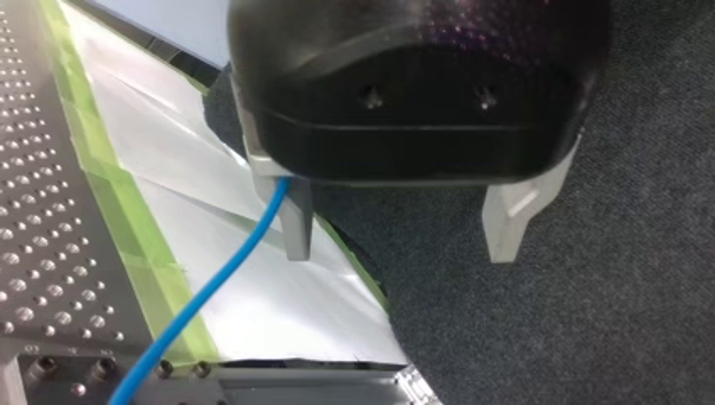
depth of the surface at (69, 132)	435 mm
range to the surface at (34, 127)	400 mm
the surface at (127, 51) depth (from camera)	757 mm
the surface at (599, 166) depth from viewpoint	539 mm
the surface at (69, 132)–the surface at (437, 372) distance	436 mm
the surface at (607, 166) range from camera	535 mm
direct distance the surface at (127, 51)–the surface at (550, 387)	719 mm
